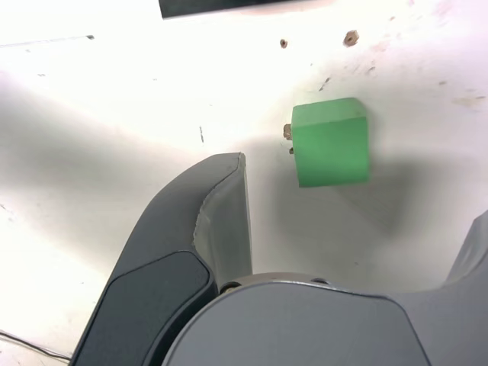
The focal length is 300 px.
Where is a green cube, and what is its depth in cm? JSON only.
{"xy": [329, 130], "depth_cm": 15.9}
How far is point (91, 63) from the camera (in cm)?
20.4
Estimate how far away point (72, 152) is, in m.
0.24
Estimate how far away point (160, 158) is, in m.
0.23
